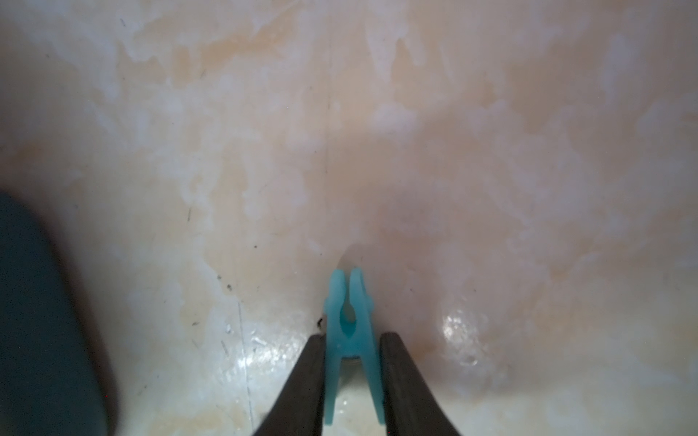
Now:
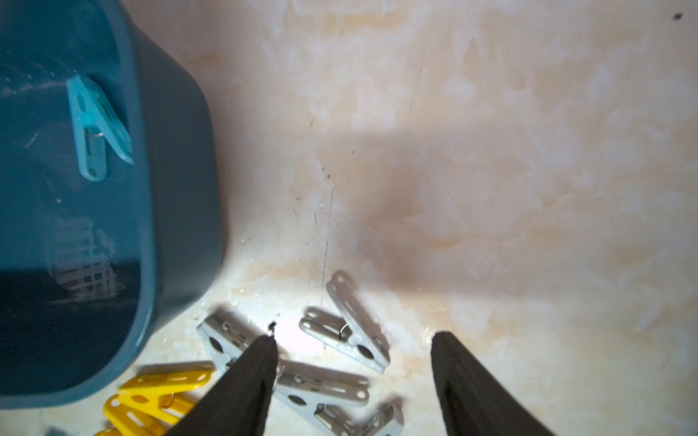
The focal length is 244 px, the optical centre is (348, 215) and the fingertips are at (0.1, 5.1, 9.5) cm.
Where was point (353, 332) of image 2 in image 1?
out of view
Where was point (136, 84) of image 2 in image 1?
out of view
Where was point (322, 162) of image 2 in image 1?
[216, 269]
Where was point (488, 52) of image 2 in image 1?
[428, 56]
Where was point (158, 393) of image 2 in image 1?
out of view
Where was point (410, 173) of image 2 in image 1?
[343, 264]
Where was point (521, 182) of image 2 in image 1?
[513, 249]
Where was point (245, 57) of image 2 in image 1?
[78, 139]
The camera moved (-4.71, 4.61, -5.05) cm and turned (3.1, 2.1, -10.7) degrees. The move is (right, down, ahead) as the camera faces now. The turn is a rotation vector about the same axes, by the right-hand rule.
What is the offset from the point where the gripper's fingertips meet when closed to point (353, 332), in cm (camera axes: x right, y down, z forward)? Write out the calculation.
Same point in image 1: out of view, so can't triangulate
Estimated depth ≈ 15.1 cm
Right of the camera ≈ 0.3 cm
Down from the camera ≈ 6.7 cm
From the fingertips = (right, down, depth) - fingertips = (0.3, 6.7, 15.1) - (0.1, 5.1, 9.5) = (0.2, 1.6, 5.6) cm
Would closing now pinch that exact spot? no
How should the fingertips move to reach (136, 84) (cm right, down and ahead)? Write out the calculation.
Same point in image 1: out of view, so can't triangulate
Estimated depth ≈ 8.8 cm
Right of the camera ≈ -7.7 cm
Down from the camera ≈ -4.5 cm
From the fingertips = (right, down, depth) - fingertips = (-7.7, -4.5, 8.8) - (0.1, 5.1, 9.5) = (-7.8, -9.6, -0.7) cm
Would closing now pinch that exact spot? no
